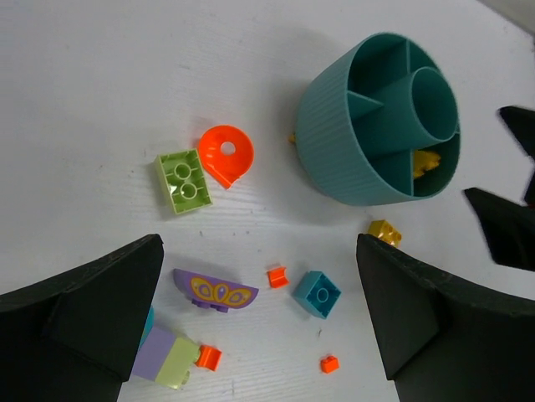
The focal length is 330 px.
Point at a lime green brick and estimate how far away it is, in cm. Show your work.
Location: (180, 175)
Edge pixels: (174, 153), (191, 209)
Size in pixels = √((191 - 174)² + (209 - 153)²) = 59 px
True size ≈ 4.6 cm
Distance = focal length · true size / size in pixels = 330 · 4.6 / 59 = 25.7 cm
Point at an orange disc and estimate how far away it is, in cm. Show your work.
Location: (226, 148)
Edge pixels: (206, 132), (245, 172)
Size in pixels = √((245 - 206)² + (172 - 132)²) = 56 px
True size ≈ 4.7 cm
Distance = focal length · true size / size in pixels = 330 · 4.7 / 56 = 27.7 cm
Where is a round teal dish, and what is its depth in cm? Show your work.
Location: (381, 105)
Edge pixels: (365, 39), (386, 204)
Size in pixels = √((386 - 365)² + (204 - 39)²) = 166 px
True size ≈ 14.4 cm
Distance = focal length · true size / size in pixels = 330 · 14.4 / 166 = 28.6 cm
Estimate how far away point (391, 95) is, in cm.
26.4
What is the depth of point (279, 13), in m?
0.350
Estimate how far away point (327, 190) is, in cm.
31.4
